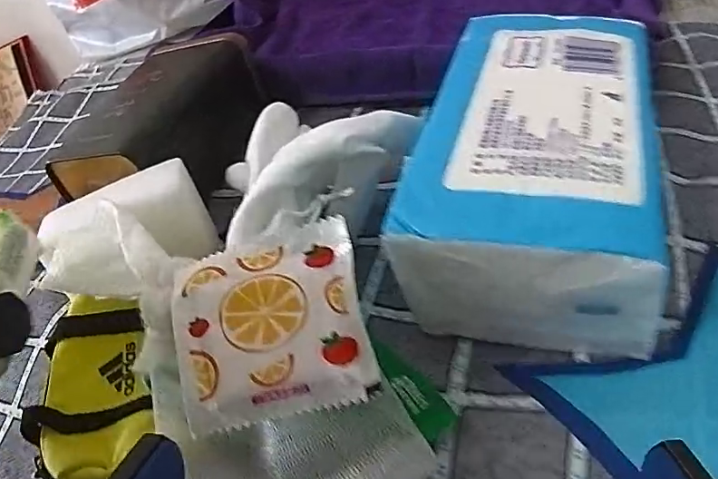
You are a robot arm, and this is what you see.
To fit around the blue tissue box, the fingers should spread 3.4 in.
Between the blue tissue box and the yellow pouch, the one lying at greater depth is the yellow pouch.
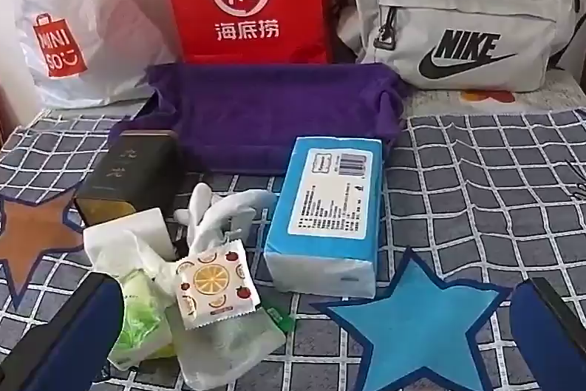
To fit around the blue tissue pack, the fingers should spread 3.6 in.
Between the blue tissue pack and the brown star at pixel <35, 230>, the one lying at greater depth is the brown star.
